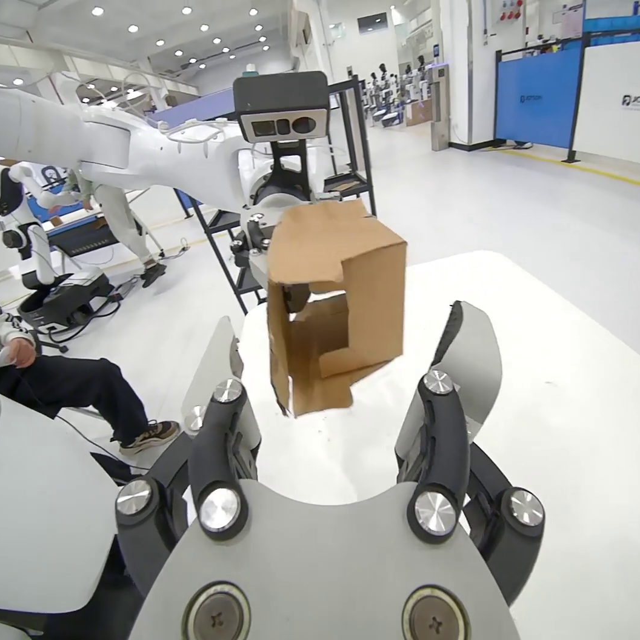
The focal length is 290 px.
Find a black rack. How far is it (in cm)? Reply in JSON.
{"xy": [350, 183], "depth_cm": 128.3}
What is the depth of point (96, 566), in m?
0.31
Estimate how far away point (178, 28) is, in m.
4.20
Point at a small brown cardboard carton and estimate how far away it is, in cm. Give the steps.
Position in the image: (325, 247)
Opposite edges: (267, 307), (403, 307)
Size in pixels = 403 - 267 = 136 px
True size ≈ 8.1 cm
Distance = focal length × true size / size in pixels = 290 × 8.1 / 136 = 17.3 cm
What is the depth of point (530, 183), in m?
2.63
